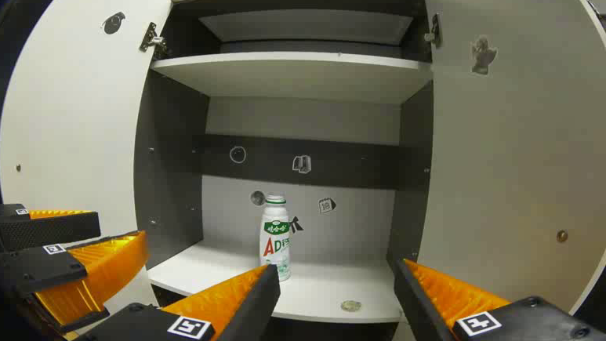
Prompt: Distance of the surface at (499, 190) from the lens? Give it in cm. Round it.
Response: 15 cm

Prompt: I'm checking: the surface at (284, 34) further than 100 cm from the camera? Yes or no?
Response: no

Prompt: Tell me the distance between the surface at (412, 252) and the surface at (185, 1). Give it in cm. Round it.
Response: 66 cm

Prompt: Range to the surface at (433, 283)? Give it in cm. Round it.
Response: 10 cm

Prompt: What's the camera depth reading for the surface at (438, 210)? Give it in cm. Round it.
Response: 26 cm

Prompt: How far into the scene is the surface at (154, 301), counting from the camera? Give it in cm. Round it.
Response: 38 cm

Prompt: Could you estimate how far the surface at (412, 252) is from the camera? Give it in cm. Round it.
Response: 38 cm

